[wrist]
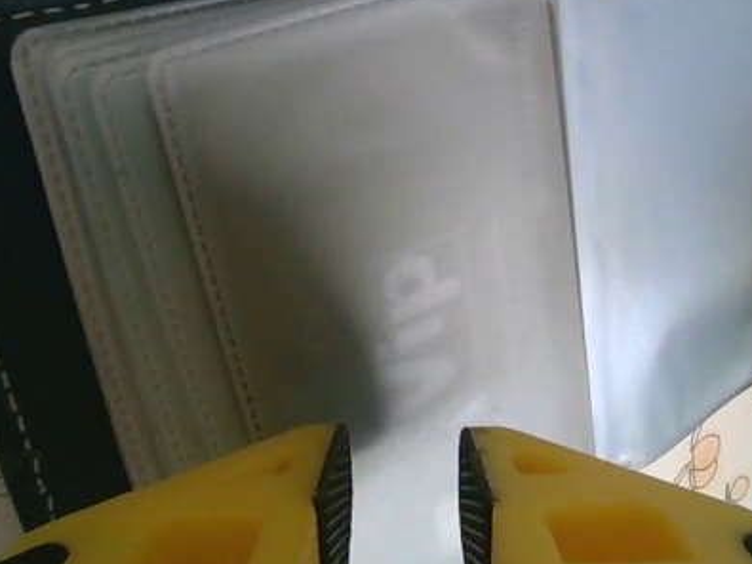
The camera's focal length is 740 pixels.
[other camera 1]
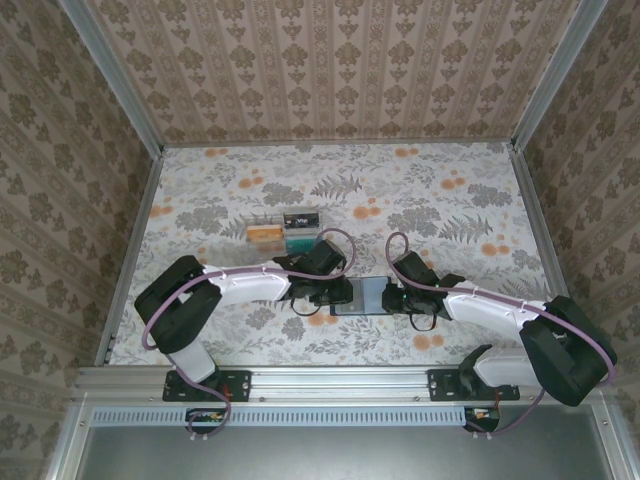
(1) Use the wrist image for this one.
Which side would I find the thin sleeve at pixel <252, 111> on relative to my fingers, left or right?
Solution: left
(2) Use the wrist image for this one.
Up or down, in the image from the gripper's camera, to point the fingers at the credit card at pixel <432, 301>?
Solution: up
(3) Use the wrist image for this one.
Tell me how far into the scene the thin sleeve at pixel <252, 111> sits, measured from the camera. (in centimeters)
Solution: 8.5
